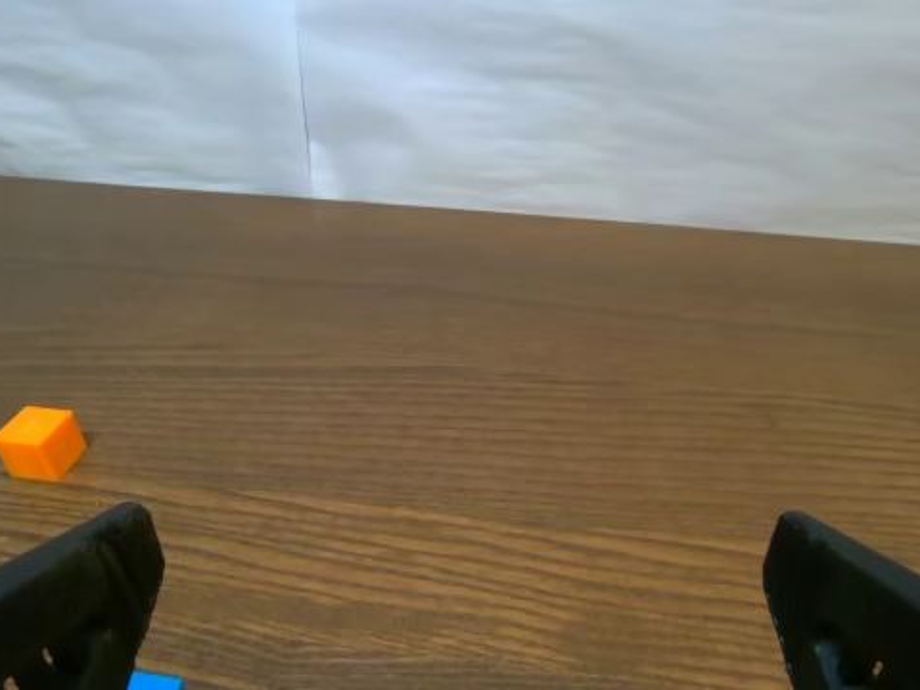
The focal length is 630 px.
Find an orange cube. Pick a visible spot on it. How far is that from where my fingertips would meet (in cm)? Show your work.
Where the fingertips would meet: pixel (462, 544), depth ≈ 9.9 cm
Orange cube: pixel (39, 441), depth ≈ 31.0 cm
Ahead = object depth - fingertip depth = 31.0 - 9.9 = 21.1 cm
Right of the fingertips ≈ -21.0 cm
Down from the fingertips ≈ 1.4 cm
Total distance = √(ahead² + right² + down²) = √(21.1² + (-21.0)² + 1.4²) = 29.8 cm
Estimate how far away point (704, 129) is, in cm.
56.3
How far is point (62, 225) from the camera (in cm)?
57.3
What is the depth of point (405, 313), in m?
0.467
